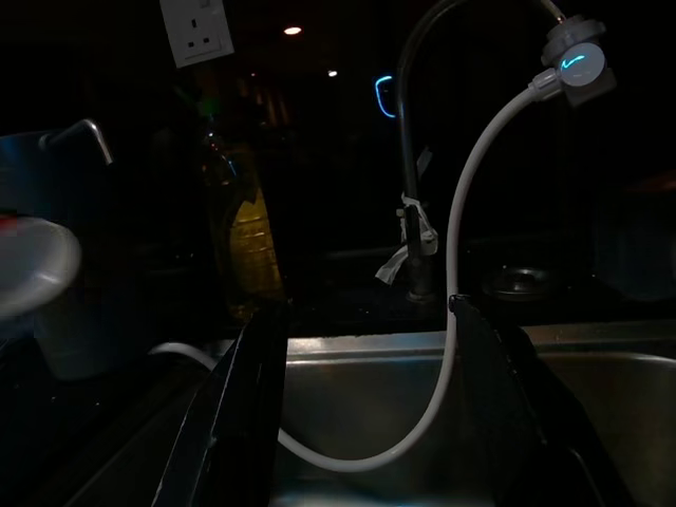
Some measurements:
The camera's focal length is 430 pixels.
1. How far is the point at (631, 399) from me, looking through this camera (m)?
0.368 m
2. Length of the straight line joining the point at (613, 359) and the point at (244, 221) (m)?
0.397 m
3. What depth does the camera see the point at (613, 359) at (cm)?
37.1 cm
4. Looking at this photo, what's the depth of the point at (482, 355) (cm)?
8.8 cm
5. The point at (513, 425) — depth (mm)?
71 mm
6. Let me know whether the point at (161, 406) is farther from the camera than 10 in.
Yes
